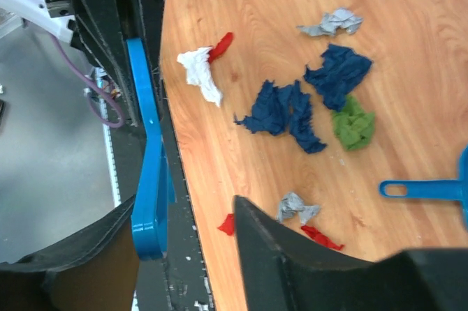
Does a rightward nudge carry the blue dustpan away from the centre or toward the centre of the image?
away from the centre
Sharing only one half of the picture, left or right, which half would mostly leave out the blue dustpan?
left
